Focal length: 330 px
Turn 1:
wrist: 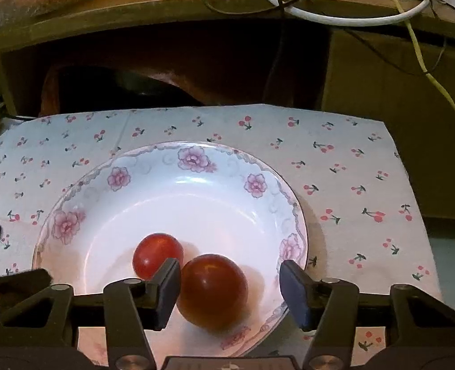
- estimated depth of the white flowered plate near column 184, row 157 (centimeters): 26.1
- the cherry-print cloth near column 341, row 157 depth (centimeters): 28.4
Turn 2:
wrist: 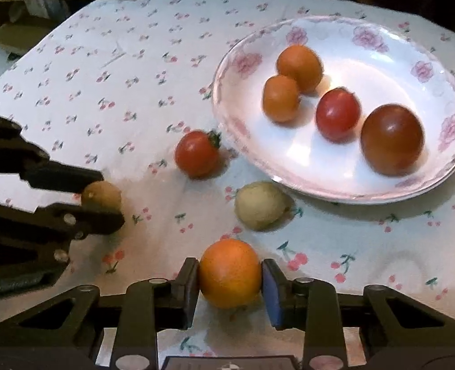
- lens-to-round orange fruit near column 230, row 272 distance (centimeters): 13.0
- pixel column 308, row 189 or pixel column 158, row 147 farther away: pixel column 158, row 147
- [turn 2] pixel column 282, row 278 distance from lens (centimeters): 11.0
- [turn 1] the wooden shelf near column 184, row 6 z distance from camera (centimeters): 26.9
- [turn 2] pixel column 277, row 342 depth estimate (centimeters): 15.5
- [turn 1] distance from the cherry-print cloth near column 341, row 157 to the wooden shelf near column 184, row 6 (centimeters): 19.9
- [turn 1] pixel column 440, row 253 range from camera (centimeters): 51.1
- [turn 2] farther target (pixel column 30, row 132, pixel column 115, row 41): pixel column 115, row 41
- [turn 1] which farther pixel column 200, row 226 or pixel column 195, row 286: pixel column 200, row 226
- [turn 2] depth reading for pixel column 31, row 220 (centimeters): 12.5
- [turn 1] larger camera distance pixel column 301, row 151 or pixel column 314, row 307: pixel column 301, row 151
